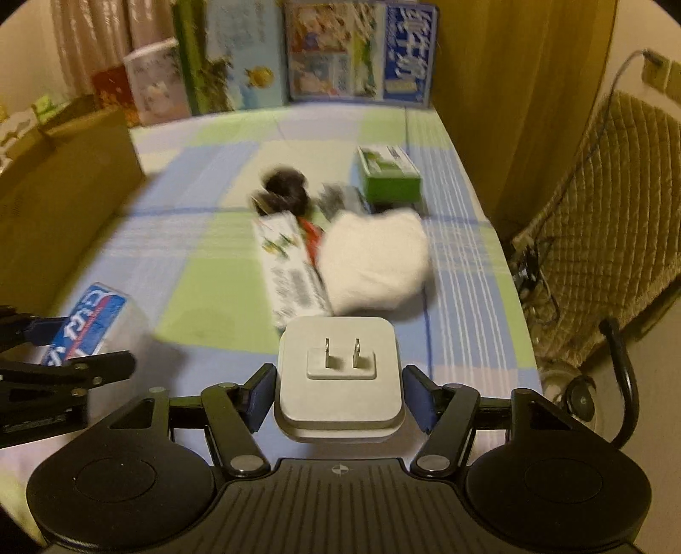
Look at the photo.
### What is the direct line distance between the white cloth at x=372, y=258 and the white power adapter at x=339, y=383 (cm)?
13.0 cm

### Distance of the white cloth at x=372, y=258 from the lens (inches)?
9.2 in

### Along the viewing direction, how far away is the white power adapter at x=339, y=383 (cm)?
12.1 cm

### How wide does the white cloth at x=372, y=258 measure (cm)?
8.4 cm

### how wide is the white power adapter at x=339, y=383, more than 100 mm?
no

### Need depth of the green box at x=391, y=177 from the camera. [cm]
29.5 cm

